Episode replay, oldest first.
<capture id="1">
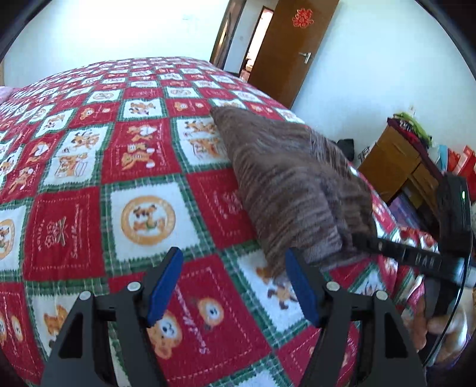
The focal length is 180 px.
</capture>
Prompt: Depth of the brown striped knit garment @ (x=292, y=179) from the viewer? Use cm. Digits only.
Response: 15.0

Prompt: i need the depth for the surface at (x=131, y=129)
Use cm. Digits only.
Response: 22.6

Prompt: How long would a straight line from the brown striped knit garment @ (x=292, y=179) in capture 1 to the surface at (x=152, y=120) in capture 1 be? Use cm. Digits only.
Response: 24.3

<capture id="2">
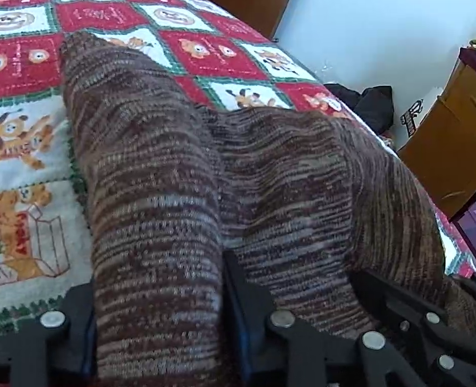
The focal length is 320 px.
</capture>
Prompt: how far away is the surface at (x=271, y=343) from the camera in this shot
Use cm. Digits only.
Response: 7.3

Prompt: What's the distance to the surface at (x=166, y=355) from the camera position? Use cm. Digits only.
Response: 6.8

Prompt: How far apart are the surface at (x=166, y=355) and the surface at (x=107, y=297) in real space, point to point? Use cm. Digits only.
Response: 2.2

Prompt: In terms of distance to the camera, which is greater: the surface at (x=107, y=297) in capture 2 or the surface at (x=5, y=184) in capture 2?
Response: surface at (x=5, y=184) in capture 2

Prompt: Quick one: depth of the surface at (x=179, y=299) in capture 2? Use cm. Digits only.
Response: 7.7

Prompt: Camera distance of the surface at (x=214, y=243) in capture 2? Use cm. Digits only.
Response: 9.4

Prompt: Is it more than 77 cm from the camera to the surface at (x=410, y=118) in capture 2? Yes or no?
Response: yes

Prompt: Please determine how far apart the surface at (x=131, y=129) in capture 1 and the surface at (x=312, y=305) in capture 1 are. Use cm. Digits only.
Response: 29.1

